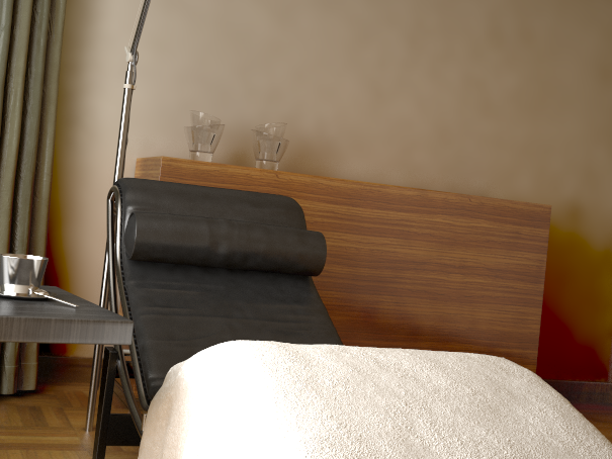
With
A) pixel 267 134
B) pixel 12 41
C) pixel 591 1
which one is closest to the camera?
pixel 12 41

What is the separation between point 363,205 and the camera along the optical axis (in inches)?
135

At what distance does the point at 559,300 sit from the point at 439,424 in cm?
313

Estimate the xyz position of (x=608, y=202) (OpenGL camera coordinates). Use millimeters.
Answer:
(1471, 135, -4456)

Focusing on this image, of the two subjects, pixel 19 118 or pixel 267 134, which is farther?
pixel 267 134

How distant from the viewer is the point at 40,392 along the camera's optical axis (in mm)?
3234

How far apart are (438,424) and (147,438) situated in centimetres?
65

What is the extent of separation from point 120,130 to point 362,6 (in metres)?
1.52

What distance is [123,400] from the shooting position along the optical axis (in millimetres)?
3227

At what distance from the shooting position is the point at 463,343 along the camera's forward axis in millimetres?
3648

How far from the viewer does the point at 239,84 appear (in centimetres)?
368

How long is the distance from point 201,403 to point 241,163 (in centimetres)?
226

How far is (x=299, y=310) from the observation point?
2461 mm

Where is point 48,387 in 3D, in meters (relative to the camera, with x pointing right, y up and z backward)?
(-0.96, -0.59, -3.33)

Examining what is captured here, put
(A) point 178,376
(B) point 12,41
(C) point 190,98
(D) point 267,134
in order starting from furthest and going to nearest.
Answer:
(C) point 190,98
(D) point 267,134
(B) point 12,41
(A) point 178,376

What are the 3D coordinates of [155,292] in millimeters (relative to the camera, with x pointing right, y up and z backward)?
(-394, -165, -2328)

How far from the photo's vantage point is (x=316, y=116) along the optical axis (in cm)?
382

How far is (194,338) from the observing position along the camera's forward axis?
2.22m

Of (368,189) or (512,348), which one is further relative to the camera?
(512,348)

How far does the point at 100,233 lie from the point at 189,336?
1.39 meters

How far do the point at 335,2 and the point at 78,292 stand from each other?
1636mm

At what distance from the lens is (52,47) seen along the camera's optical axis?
10.3 feet

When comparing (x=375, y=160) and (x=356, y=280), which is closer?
(x=356, y=280)
